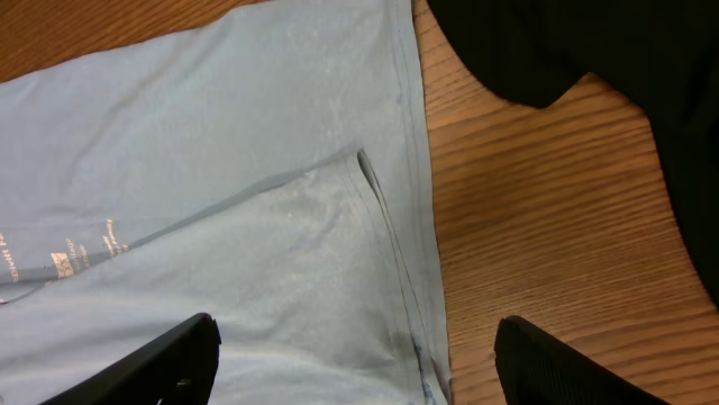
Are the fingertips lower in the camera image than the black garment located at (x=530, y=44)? Yes
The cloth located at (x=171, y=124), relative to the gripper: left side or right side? Left
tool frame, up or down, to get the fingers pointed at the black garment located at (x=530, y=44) Up
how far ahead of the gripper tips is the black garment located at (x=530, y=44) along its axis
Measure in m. 0.154 m
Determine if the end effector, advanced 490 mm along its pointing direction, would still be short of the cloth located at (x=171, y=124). No
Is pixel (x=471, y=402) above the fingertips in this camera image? No
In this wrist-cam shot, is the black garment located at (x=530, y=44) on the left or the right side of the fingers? Right
